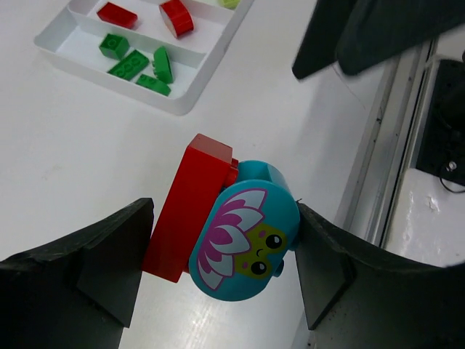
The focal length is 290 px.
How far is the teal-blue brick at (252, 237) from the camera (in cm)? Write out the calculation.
Physical size ≈ 3.7 cm
Endpoints: (208, 215), (285, 253)
Size in pixels = √((285 - 208)² + (253 - 215)²) = 86 px
Depth = focal length × physical size / size in pixels = 290 × 3.7 / 86 = 12.5 cm
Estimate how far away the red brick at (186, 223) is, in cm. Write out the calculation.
Physical size ≈ 6.6 cm
Endpoints: (164, 278), (220, 142)
Size in pixels = √((220 - 164)² + (278 - 142)²) = 147 px
Depth = focal length × physical size / size in pixels = 290 × 6.6 / 147 = 13.0 cm
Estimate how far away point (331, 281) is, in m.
0.09
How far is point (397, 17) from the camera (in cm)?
10.5
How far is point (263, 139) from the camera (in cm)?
40.6
